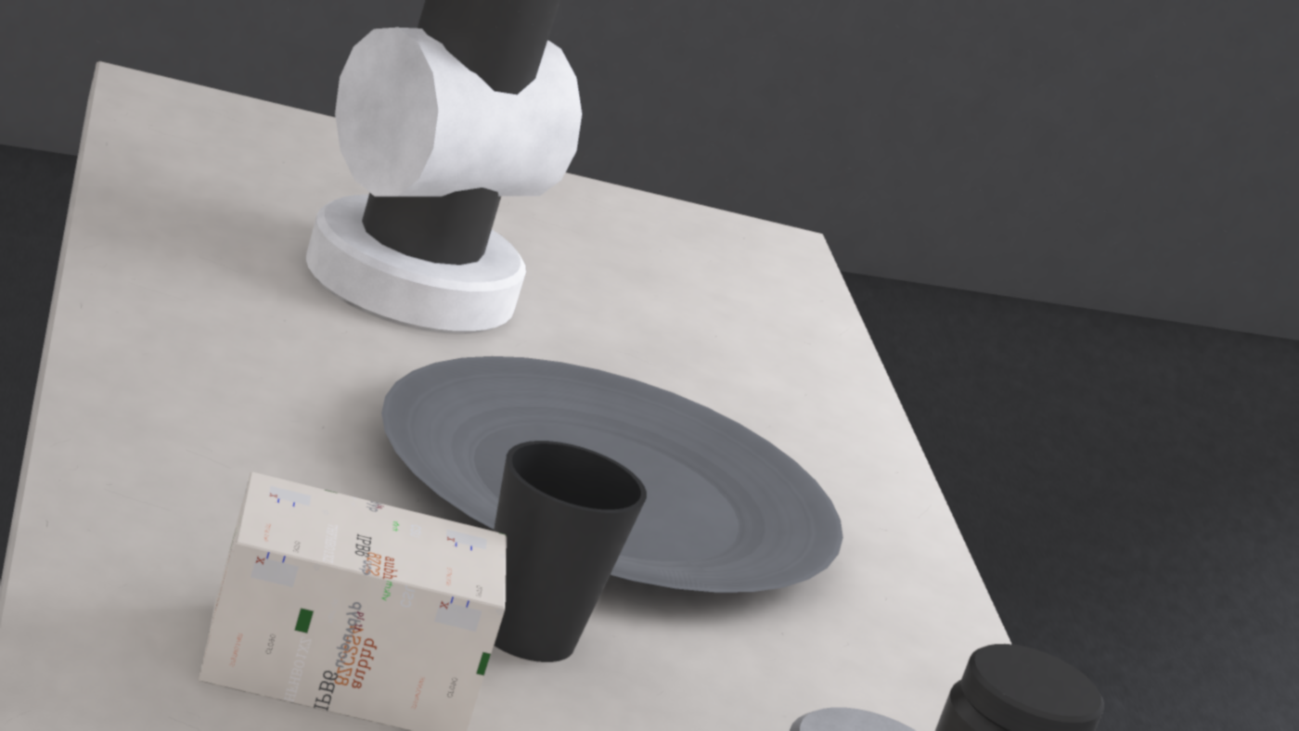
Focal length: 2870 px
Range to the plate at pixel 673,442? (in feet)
approximately 6 feet

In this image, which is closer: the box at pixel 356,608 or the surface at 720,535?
the box at pixel 356,608

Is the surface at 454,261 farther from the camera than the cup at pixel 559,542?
yes

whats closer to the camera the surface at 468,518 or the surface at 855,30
the surface at 468,518

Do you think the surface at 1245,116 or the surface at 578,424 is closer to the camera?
the surface at 578,424

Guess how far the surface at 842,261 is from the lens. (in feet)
approximately 15 feet

